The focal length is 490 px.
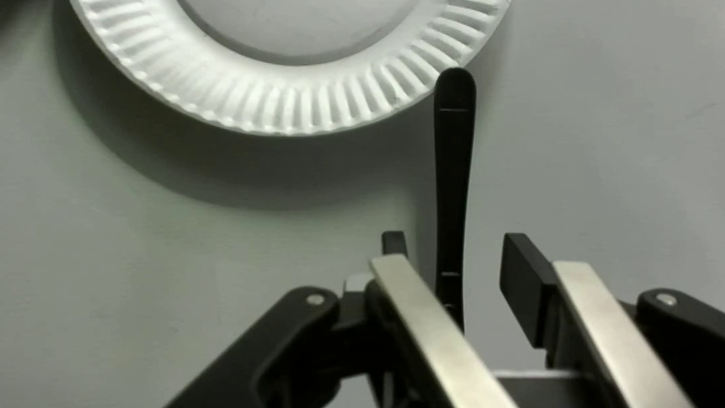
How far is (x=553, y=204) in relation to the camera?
0.23 metres

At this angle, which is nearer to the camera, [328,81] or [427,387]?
[427,387]

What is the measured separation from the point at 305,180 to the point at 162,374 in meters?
0.11

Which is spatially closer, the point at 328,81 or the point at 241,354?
the point at 241,354

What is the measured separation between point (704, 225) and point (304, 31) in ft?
0.69

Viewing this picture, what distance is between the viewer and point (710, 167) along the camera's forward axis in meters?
0.23

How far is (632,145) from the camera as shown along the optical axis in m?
0.23

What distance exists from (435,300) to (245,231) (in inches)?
5.37

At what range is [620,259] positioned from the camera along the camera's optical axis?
22.7cm

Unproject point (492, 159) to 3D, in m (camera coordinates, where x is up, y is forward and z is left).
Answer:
(0.021, 0.231, -0.062)

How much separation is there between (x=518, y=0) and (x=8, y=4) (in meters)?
0.25

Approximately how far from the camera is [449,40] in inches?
8.68

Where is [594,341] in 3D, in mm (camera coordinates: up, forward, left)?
(-28, 98, -47)

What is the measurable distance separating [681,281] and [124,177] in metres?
0.27

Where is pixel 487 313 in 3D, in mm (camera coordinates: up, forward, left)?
(-50, 225, -58)

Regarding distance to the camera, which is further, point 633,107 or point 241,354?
point 633,107

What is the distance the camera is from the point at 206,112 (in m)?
0.22

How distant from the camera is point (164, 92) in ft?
0.71

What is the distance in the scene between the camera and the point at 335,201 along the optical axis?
22.9 cm

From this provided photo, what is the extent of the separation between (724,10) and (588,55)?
0.07 metres

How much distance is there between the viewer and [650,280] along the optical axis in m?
0.23
